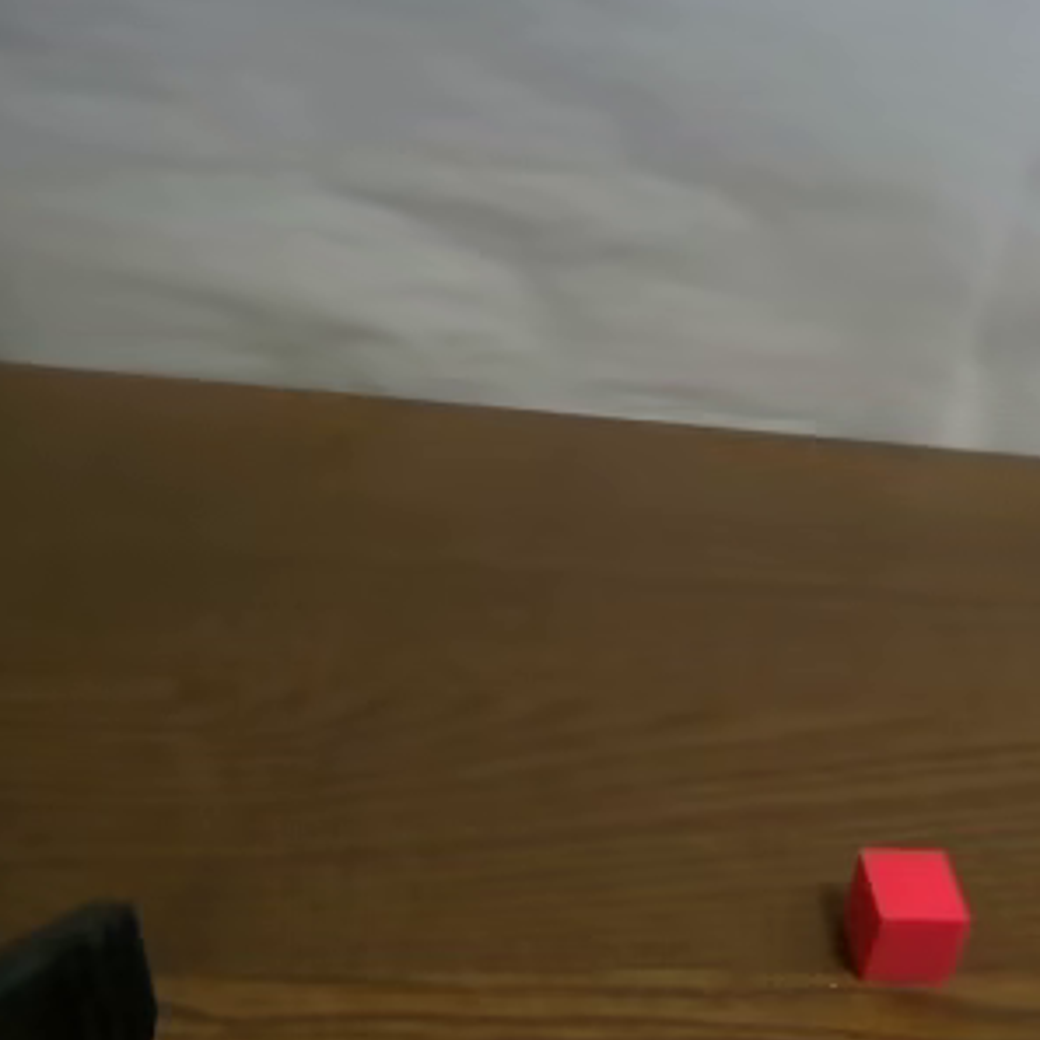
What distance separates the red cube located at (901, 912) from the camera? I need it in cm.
30.9 centimeters
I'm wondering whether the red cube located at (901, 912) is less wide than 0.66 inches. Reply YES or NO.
NO
